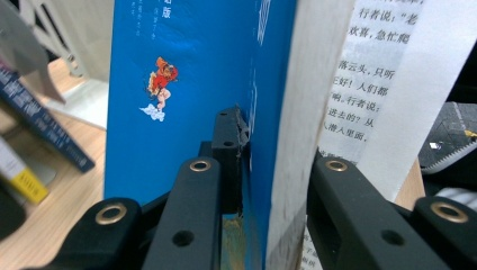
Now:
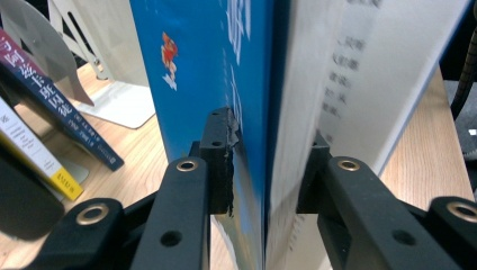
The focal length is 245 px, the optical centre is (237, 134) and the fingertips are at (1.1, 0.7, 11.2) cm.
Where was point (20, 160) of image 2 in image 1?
out of view
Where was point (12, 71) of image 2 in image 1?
out of view
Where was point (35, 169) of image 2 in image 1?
out of view
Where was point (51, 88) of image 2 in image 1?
[17, 85]
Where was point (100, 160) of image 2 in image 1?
[69, 161]
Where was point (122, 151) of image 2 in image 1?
[93, 152]
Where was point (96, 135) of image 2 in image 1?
[65, 136]
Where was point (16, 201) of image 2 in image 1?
out of view
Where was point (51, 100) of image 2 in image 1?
[16, 99]
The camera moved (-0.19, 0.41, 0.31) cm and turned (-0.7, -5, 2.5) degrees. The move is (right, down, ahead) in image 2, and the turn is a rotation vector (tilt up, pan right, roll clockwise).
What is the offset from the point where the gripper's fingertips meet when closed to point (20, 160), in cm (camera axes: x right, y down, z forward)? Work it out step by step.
Same point in image 1: out of view, so can't triangulate
Depth by eye ≈ 20.4 cm
Right of the camera ≈ -18.3 cm
Down from the camera ≈ 2.2 cm
Offset = (right, down, depth) − fingertips = (-18.3, 2.2, 20.4) − (1.1, 0.7, 11.2) = (-19.4, 1.5, 9.2) cm
Would closing now pinch that exact spot? no
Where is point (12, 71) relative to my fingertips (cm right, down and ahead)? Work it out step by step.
Same point in image 1: out of view, so can't triangulate
Depth by eye ≈ 17.0 cm
Right of the camera ≈ -15.8 cm
Down from the camera ≈ -4.4 cm
Offset = (right, down, depth) − fingertips = (-15.8, -4.4, 17.0) − (1.1, 0.7, 11.2) = (-16.9, -5.1, 5.8) cm
Would closing now pinch that exact spot? no
